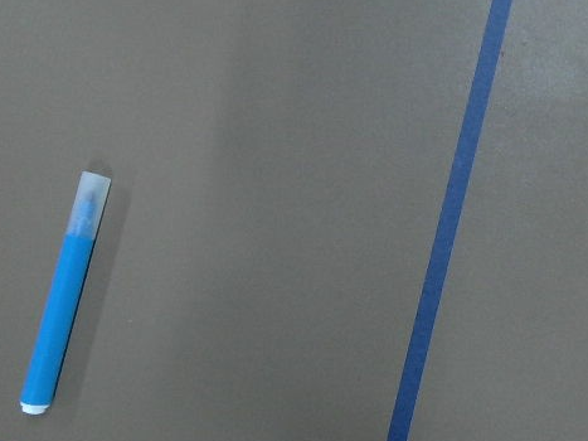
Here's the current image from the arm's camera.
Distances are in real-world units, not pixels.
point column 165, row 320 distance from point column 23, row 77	6.5 inches.
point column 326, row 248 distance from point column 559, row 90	5.8 inches.
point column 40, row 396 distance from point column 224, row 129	6.9 inches.
